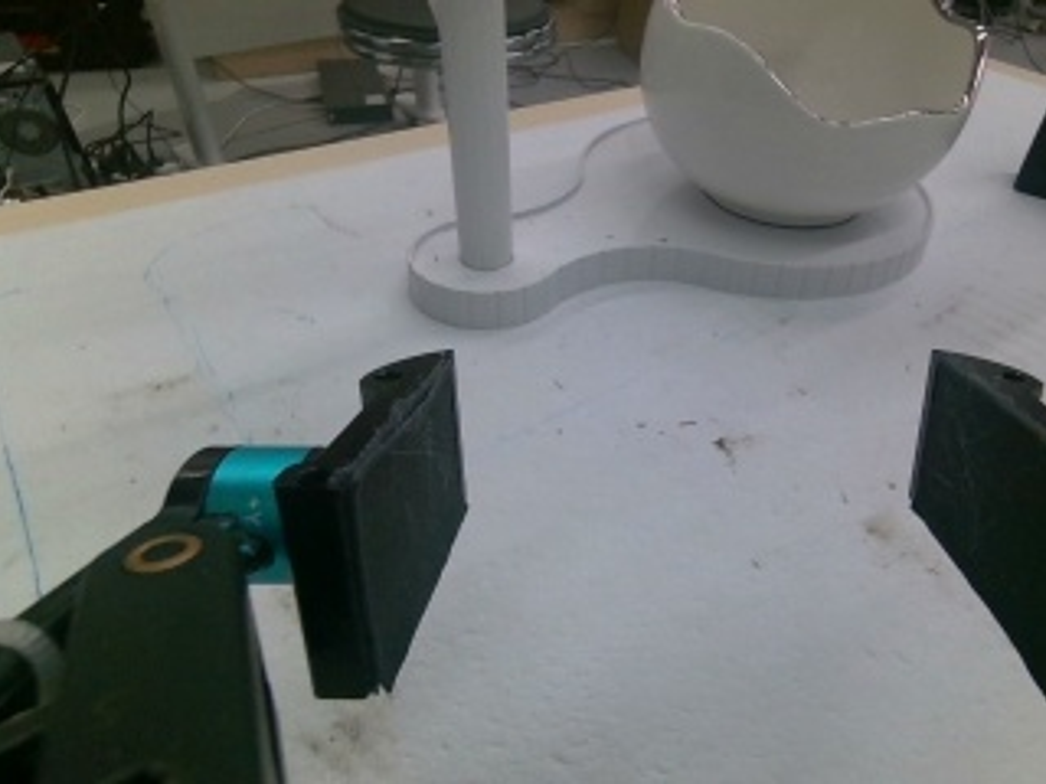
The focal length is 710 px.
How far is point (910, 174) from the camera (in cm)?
27.5
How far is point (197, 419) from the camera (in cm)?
21.3
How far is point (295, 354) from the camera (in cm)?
24.0
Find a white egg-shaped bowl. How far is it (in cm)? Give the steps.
Pixel: (750, 122)
Edge pixels: (648, 112), (969, 112)
Apparent size = 969 - 648 = 321 px
Real size ≈ 12.1 cm
Depth = focal length × real size / apparent size = 710 × 12.1 / 321 = 26.8 cm
